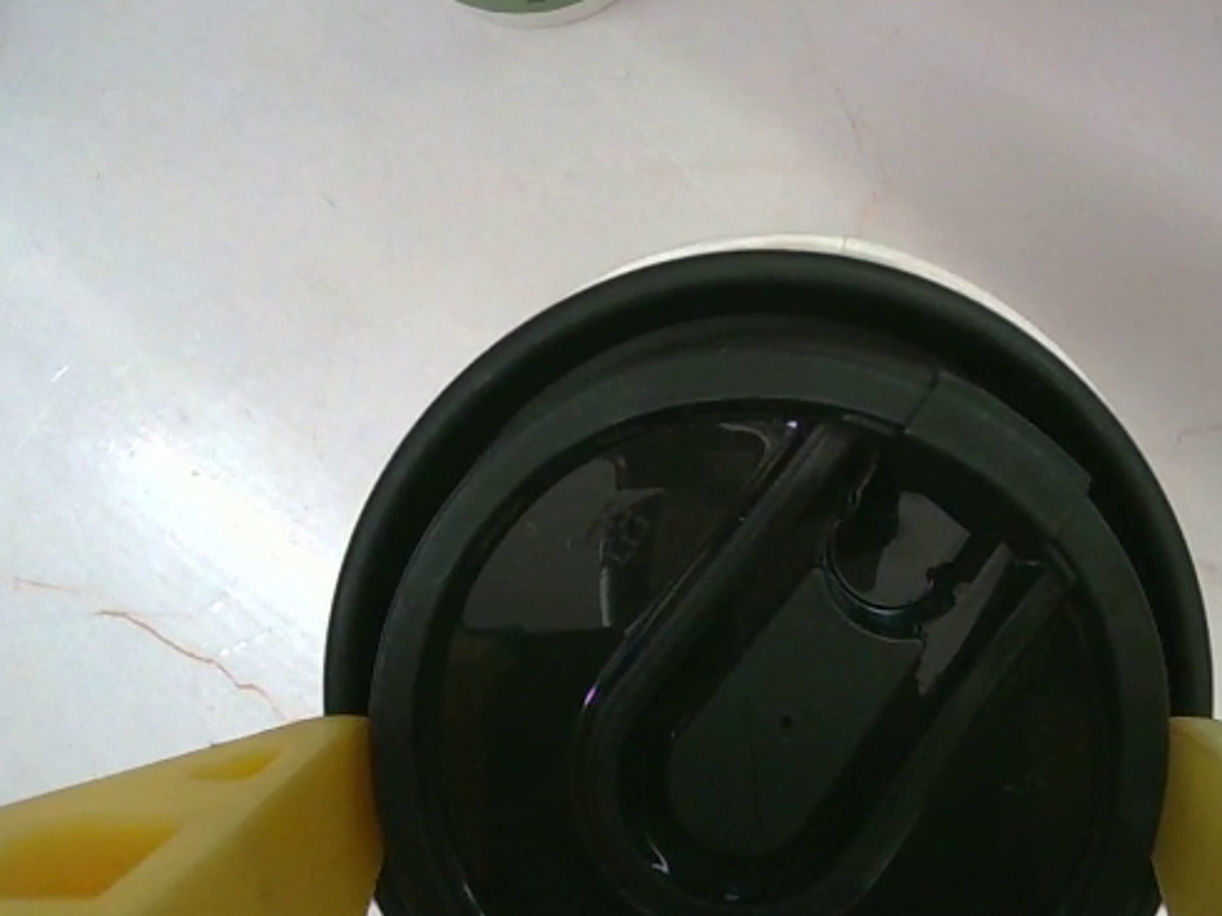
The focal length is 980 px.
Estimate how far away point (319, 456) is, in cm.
21.4
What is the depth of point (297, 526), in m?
0.214
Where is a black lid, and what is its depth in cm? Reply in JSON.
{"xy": [767, 638], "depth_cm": 8.4}
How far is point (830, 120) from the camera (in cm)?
21.4
